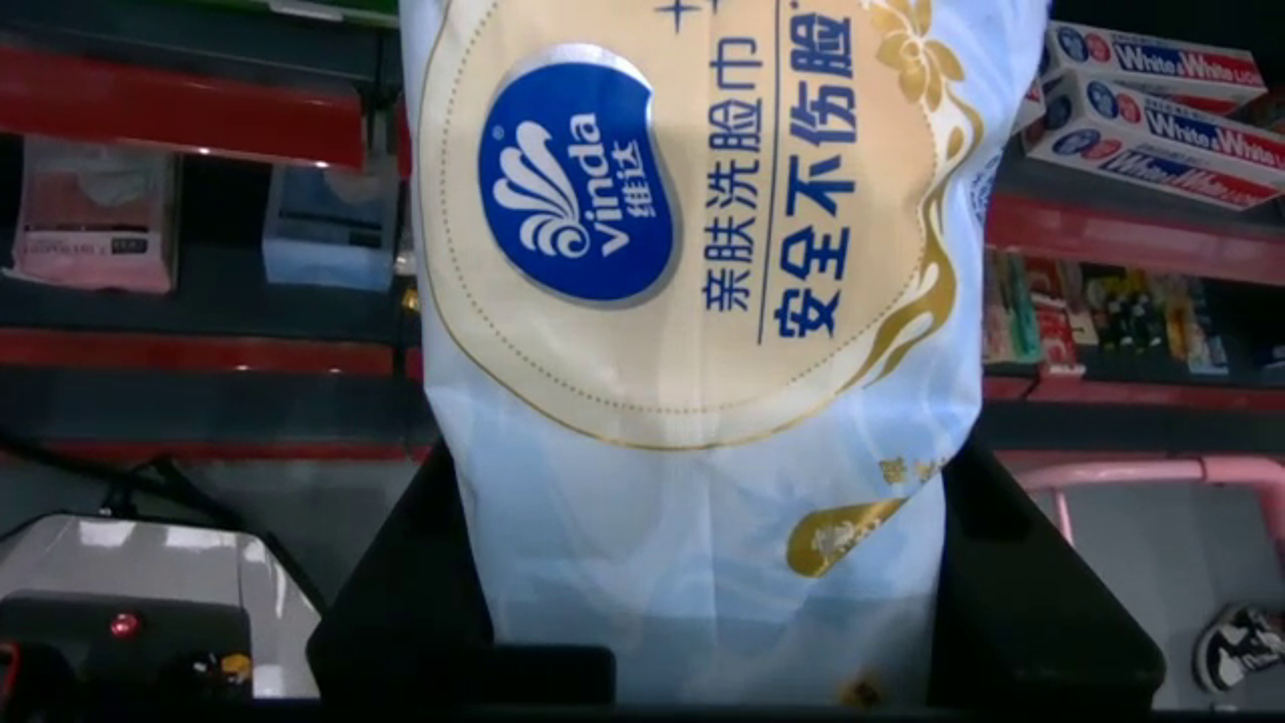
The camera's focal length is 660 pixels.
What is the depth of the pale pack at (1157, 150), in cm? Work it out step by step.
Physical size ≈ 5.5 cm
Edges: (1148, 185), (1170, 102)
Size in the image = √((1170 − 1148)² + (185 − 102)²) = 86 px
Depth = focal length × physical size / size in the image = 660 × 5.5 / 86 = 42.2 cm
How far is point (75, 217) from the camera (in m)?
0.61
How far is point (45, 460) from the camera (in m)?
0.94
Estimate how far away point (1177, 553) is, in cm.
157.9
